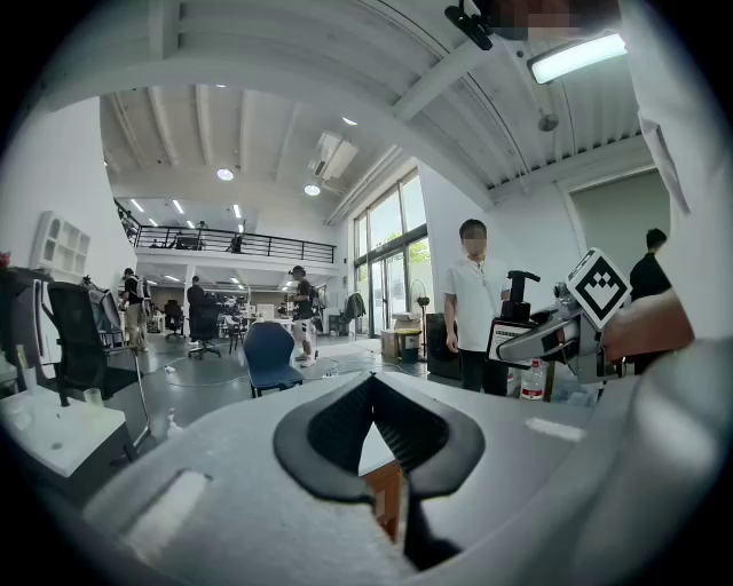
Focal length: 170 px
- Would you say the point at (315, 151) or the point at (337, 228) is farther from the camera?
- The point at (337, 228).
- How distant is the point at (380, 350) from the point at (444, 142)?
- ~3.7 m.
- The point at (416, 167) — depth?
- ~4.0 m.
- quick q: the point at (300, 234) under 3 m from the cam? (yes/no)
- No.
